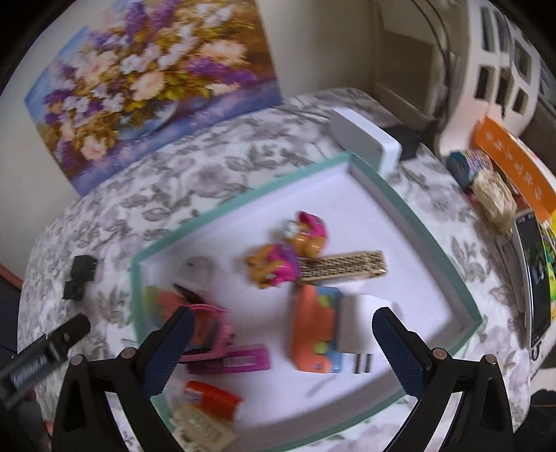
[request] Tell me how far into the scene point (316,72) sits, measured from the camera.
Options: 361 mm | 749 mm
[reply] 361 mm
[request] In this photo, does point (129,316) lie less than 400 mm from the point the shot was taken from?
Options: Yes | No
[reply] Yes
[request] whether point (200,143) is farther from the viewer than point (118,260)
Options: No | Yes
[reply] Yes
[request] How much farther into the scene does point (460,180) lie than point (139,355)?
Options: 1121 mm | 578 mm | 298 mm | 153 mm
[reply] 153 mm
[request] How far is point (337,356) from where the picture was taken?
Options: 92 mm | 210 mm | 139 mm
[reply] 139 mm
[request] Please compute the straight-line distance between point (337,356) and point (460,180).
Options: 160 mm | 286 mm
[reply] 286 mm
